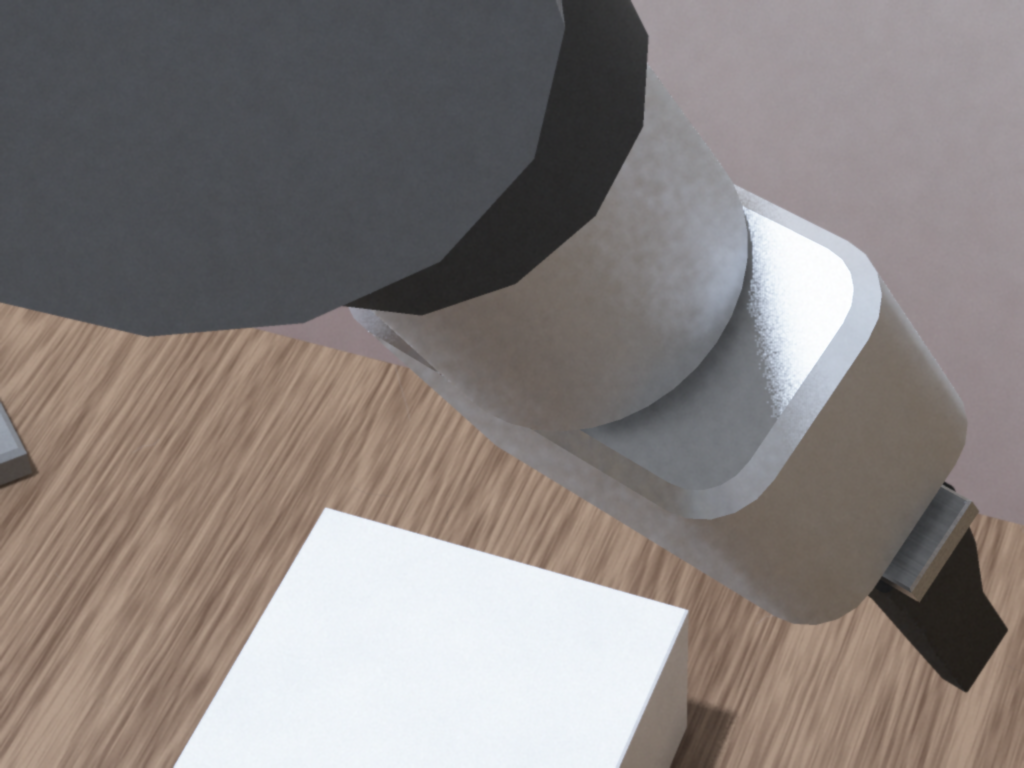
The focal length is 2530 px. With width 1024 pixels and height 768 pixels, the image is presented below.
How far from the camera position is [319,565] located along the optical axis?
29.70 inches

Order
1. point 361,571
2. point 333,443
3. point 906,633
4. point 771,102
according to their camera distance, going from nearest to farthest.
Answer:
point 906,633 < point 361,571 < point 333,443 < point 771,102

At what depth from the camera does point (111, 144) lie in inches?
10.44

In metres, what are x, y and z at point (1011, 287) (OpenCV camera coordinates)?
(0.208, -0.040, 1.053)

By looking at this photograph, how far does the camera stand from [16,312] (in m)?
0.919

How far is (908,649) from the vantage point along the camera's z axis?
31.41 inches

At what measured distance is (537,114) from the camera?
0.266 meters

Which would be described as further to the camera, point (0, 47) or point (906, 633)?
point (906, 633)

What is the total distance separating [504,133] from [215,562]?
581 millimetres

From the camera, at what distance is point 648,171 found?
1.130 feet

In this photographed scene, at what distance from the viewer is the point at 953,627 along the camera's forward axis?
47.5 cm

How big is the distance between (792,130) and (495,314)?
710 mm

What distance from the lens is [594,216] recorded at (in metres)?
0.329

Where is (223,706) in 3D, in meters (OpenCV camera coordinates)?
(-0.082, 0.092, 0.720)

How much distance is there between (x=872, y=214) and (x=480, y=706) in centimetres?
40.6

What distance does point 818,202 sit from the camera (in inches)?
41.74

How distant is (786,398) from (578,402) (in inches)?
1.20

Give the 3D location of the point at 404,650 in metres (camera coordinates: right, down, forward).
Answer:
(-0.031, 0.077, 0.731)

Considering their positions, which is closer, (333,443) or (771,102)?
(333,443)

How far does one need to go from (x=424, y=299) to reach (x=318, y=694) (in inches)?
15.98

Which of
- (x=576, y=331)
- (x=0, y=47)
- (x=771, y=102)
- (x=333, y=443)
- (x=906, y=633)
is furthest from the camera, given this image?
(x=771, y=102)

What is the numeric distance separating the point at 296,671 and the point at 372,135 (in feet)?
1.561
